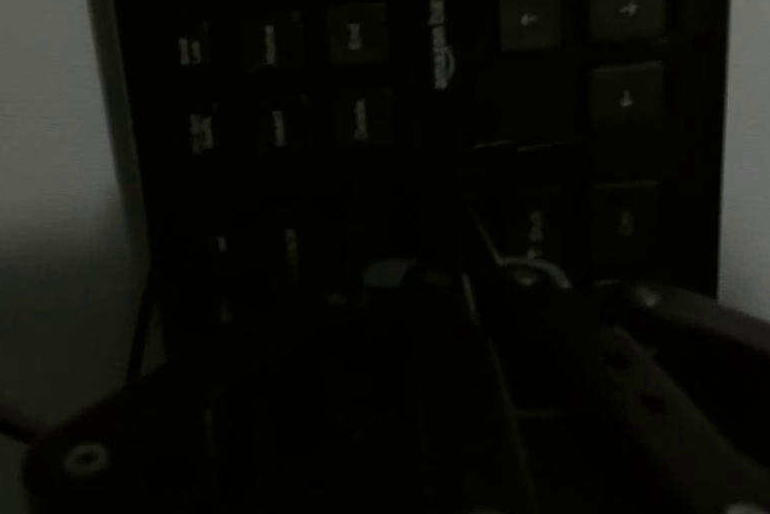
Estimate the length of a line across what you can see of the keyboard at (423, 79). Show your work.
Actual size ≈ 15.2 cm
Edges: (104, 79), (724, 79)
Apparent size = 724 - 104 = 620 px
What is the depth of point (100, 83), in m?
0.201
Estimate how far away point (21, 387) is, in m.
0.232
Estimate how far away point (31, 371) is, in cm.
22.9
